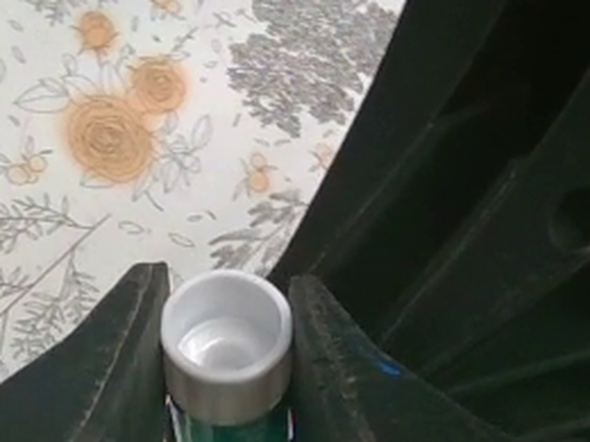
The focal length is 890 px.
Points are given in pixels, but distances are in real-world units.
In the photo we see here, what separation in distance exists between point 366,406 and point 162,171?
0.334 meters

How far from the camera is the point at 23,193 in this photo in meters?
0.371

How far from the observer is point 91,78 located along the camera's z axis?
0.408 meters

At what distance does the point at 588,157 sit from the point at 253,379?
2.29 inches

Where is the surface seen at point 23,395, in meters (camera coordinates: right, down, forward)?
(-0.027, 0.018, 0.089)

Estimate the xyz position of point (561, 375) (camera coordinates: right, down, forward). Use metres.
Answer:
(0.051, 0.029, 0.174)

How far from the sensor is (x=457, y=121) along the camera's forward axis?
14.8cm

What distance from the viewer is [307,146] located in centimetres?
46.4

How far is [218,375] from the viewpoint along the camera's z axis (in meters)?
0.125

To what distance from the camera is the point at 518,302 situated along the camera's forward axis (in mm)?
139

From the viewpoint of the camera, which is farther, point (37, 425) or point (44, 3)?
point (44, 3)

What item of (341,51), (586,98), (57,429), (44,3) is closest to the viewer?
(57,429)

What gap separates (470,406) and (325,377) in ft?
0.244

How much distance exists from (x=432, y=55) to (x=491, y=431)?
0.261ft

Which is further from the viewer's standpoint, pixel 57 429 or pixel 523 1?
pixel 523 1

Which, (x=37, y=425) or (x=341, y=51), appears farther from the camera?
(x=341, y=51)

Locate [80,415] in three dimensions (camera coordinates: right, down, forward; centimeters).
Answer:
(-2.0, 1.8, 8.4)

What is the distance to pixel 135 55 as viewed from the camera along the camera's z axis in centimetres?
42.6

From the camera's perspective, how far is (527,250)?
13.7cm

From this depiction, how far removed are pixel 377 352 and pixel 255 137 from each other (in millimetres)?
349

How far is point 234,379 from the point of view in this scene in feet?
0.409

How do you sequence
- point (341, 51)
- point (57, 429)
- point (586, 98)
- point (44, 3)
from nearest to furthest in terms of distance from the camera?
point (57, 429)
point (586, 98)
point (44, 3)
point (341, 51)
